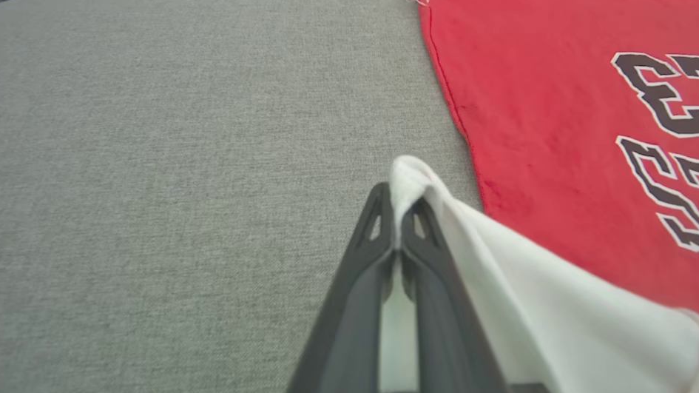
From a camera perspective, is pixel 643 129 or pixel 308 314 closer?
pixel 308 314

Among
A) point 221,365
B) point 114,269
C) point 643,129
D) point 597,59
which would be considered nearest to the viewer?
point 221,365

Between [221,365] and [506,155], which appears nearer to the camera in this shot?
[221,365]

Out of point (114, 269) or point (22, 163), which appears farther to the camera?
point (22, 163)

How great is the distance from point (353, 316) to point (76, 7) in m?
0.360

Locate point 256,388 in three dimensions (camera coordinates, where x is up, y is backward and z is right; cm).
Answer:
(-6.6, -13.2, -3.2)

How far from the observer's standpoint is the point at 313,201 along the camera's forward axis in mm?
169

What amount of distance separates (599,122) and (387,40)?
0.471 ft

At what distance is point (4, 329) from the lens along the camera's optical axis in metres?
0.145

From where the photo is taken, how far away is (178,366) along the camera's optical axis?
137mm

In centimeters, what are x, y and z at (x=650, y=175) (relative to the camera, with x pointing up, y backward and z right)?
(1.1, -17.0, 15.5)

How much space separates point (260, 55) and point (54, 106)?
0.120 metres

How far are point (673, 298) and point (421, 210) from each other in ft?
0.420

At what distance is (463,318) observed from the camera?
64 millimetres

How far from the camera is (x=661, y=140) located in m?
0.183

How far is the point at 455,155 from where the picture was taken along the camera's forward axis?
18.0 centimetres

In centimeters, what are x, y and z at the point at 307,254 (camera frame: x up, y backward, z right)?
(-2.4, -15.6, -1.7)

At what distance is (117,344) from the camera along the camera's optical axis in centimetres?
14.1

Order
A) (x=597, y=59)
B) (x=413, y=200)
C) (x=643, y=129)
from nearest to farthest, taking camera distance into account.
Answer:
(x=413, y=200), (x=643, y=129), (x=597, y=59)

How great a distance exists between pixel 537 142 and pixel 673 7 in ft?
0.870

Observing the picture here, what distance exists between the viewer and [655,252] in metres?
0.146

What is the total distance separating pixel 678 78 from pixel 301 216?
0.264 m

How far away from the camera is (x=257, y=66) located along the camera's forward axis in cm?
22.5
